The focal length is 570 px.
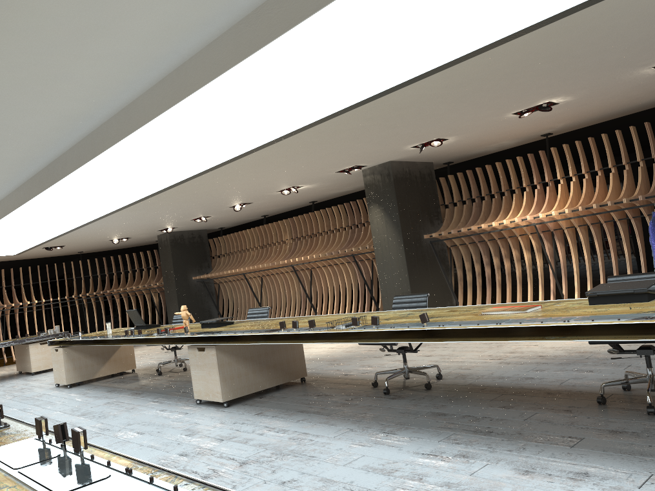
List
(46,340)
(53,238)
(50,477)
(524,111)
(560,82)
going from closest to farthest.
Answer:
(50,477), (560,82), (524,111), (53,238), (46,340)

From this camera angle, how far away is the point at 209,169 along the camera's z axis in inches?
253

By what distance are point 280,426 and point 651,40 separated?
4.59 meters

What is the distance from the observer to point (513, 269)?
16.5 meters

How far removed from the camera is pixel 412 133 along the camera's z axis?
23.7 feet

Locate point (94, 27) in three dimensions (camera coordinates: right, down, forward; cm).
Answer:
(-132, -124, 322)

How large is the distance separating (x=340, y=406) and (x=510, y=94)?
367 cm

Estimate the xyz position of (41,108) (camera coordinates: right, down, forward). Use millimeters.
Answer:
(-2201, -1053, 4387)

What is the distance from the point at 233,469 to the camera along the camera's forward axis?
383cm

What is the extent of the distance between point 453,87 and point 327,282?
742 centimetres

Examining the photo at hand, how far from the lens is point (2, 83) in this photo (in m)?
3.81

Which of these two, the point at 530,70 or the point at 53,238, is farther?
the point at 53,238

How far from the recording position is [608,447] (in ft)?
10.6

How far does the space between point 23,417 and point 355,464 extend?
5.16 meters

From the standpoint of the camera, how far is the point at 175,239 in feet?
48.0

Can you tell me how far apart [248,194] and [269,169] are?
216 centimetres

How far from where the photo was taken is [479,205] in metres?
9.50

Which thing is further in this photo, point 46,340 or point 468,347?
point 46,340

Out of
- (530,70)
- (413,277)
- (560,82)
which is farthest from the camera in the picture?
(413,277)

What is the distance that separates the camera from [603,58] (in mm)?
5259

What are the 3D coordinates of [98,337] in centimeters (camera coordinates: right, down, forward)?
(-323, 130, 810)

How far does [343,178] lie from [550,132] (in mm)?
3454

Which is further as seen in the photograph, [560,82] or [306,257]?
[306,257]
